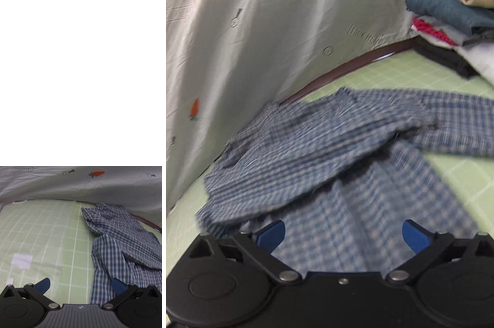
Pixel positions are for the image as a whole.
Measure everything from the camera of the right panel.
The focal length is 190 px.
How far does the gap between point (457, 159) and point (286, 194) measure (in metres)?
0.25

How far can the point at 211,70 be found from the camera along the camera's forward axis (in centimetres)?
39.1

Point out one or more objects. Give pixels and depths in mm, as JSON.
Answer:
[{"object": "outstretched sleeve", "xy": [487, 120], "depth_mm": 203}, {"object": "blue checked shirt", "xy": [330, 151], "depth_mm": 273}]

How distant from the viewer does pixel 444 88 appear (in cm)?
30.9

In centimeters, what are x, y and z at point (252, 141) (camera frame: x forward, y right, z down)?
(45.1, -19.6, -5.8)

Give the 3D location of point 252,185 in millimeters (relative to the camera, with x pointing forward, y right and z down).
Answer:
(297, -132, 33)

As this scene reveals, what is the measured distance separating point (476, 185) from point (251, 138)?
48.2cm

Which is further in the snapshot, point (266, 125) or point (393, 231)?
point (266, 125)

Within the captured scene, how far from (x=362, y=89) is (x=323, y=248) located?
364 mm

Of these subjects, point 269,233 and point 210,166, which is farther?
point 210,166

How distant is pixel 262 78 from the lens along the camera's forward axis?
1.507 feet

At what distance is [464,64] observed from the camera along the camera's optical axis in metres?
0.28

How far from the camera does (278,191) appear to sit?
0.913 ft

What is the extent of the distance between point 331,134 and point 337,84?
0.29 meters

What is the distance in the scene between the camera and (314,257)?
211 millimetres

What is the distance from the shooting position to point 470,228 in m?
0.14

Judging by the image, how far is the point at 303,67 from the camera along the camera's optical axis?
18.72 inches

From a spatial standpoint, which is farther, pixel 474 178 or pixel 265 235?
pixel 474 178
